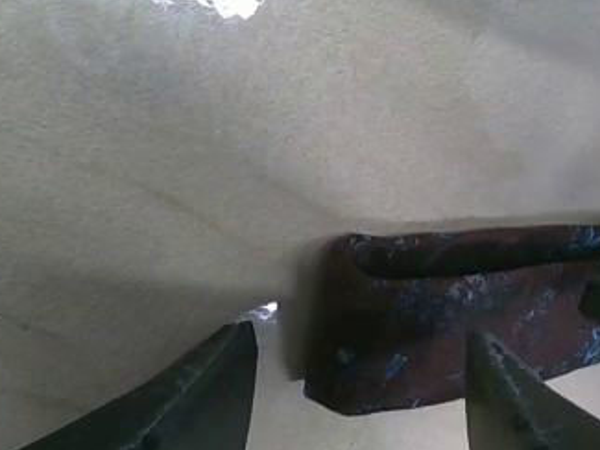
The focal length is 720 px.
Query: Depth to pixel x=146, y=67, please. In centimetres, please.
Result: 13.4
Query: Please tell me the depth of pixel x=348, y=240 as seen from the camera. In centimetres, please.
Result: 15.9
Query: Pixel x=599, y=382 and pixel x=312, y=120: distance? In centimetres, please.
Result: 13.9
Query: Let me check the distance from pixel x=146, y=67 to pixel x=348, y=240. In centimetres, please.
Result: 5.5
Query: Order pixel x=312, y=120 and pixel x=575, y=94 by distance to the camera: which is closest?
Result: pixel x=312, y=120
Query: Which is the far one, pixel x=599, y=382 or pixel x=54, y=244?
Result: pixel x=599, y=382
